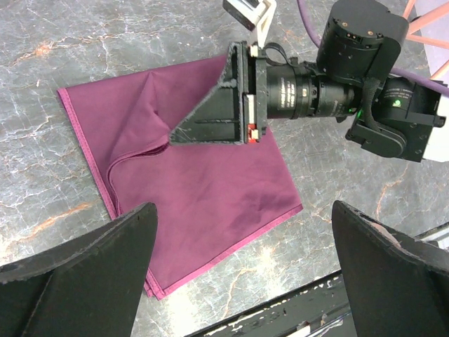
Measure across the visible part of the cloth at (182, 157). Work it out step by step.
True span ≈ 24.8 cm
Endpoints: (142, 72), (229, 255)
Span in the image = √((229 − 142)² + (255 − 72)²) = 203 px
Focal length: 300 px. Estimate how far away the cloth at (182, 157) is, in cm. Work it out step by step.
Depth = focal length × true span ÷ span in the image = 300 × 24.8 ÷ 203 = 36.7 cm
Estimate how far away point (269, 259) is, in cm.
42.1
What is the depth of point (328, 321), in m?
0.458
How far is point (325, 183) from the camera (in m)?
0.503
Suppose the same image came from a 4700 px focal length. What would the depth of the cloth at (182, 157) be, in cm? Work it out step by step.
Depth = focal length × true span ÷ span in the image = 4700 × 24.8 ÷ 203 = 574.2 cm
